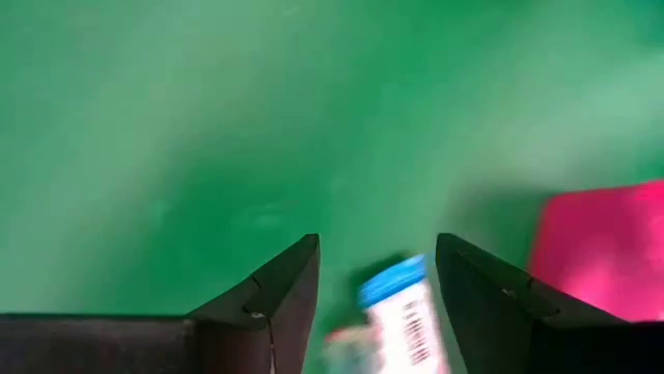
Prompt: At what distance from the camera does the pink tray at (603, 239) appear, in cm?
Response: Somewhere near 16.0 centimeters.

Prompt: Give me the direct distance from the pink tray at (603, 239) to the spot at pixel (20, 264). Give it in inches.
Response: 9.4 inches

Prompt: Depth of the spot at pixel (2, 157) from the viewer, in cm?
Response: 10.8 centimeters from the camera.

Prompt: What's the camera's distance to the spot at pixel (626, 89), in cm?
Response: That's 24.8 centimeters.

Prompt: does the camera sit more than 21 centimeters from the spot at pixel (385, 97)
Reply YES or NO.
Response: NO

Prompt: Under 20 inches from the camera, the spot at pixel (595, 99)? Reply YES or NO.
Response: YES

